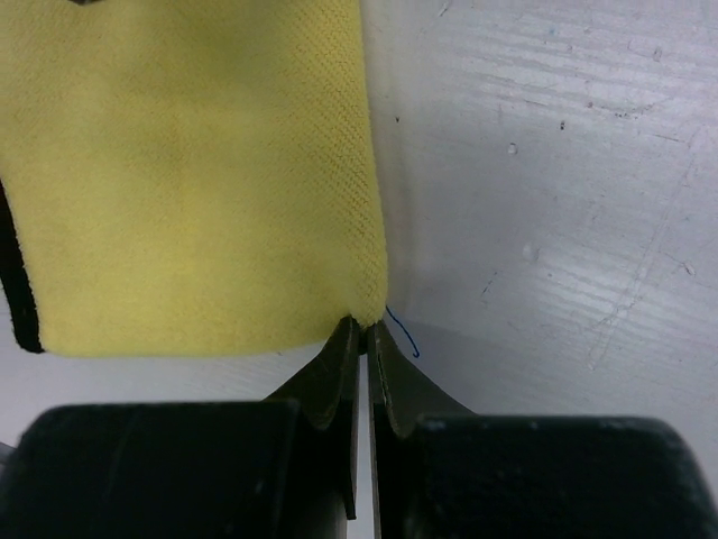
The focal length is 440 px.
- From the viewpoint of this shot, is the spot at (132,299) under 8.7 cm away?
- no
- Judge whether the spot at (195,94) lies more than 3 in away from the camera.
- yes
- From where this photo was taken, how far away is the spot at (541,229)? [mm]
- 130 mm
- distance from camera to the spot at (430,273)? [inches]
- 5.6 in
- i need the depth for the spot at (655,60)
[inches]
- 4.4 in
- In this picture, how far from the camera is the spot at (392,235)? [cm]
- 14.2 cm
